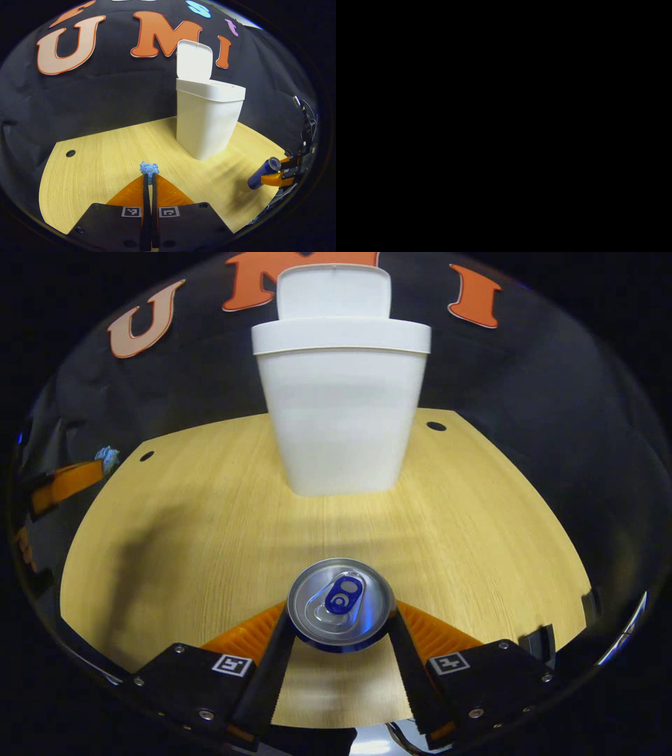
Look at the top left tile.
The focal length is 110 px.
Input: Camera-to-white bin at (207, 118) range? Give it in mm. Answer in a sentence.
Output: It's about 290 mm away.
Input: At what distance from the camera does the small blue crumpled paper at (149, 168) appear? Give it in mm. Answer in a sentence.
Output: I'd say 149 mm.
Input: what is distance of point (131, 109) to the camera
Give it in mm. Tell me briefly.
Output: 502 mm.
Input: In this picture, how far from the camera is point (142, 148)? Give it in mm. Tell me briefly.
Output: Around 448 mm.
Input: Are the camera and point (205, 176) less than 580 mm apart?
Output: yes
Input: Which has the lower depth value, point (58, 146) or point (160, 188)? Answer in a sentence.
Output: That would be point (160, 188).
Input: How far is the white bin at (207, 118) away from the small blue crumpled paper at (149, 168)? Give it in mm. Tell me briefly.
Output: Close to 215 mm.
Input: Kindly provide the distance between point (213, 175) and point (131, 109). Give it in mm. Answer in a sentence.
Output: It's about 468 mm.
